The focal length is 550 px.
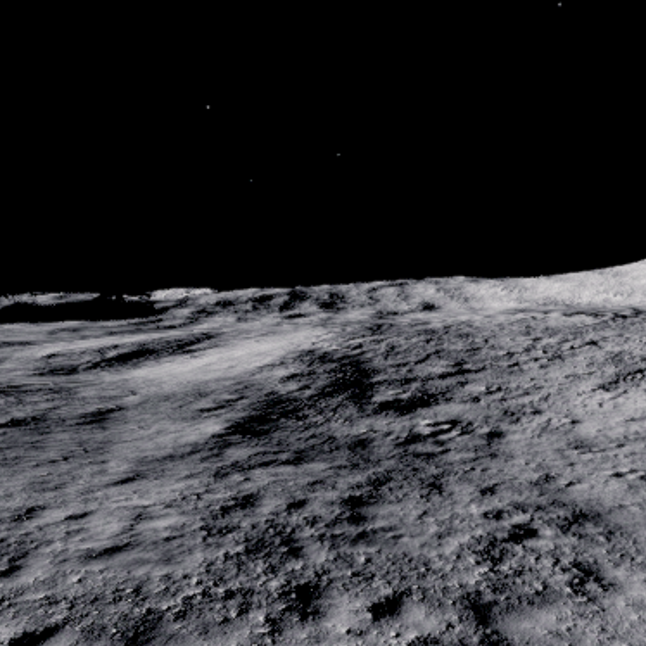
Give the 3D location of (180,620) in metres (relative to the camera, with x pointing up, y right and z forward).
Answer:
(-3.50, -1.68, 6.13)

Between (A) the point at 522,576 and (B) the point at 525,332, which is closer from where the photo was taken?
(A) the point at 522,576

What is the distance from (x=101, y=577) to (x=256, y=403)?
46.4 feet

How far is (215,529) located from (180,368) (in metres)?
23.5

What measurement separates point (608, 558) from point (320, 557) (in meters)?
4.29

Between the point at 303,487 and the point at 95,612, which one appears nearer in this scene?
the point at 95,612

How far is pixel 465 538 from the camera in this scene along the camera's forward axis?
939cm

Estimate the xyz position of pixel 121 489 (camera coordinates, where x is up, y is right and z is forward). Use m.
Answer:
(-3.61, -4.32, 11.17)

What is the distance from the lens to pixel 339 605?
679 centimetres

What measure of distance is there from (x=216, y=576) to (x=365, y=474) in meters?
6.34

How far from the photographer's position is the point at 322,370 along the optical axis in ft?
90.4

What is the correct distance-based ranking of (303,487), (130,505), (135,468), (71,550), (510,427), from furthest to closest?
(510,427) → (135,468) → (303,487) → (130,505) → (71,550)

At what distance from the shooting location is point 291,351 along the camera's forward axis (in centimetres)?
3463

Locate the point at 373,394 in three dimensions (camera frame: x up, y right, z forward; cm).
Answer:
(-298, 190, 2251)

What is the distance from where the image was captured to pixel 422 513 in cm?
1054

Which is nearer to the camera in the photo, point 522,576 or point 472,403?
point 522,576

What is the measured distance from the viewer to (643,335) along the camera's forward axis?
35370 millimetres

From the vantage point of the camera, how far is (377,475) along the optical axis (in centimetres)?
1307

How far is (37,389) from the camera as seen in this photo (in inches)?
971

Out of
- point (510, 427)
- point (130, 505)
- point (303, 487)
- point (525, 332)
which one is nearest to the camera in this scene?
point (130, 505)

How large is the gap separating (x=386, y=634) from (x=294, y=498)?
200 inches

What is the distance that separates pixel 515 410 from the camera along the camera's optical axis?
20.1m

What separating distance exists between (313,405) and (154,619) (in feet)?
48.9
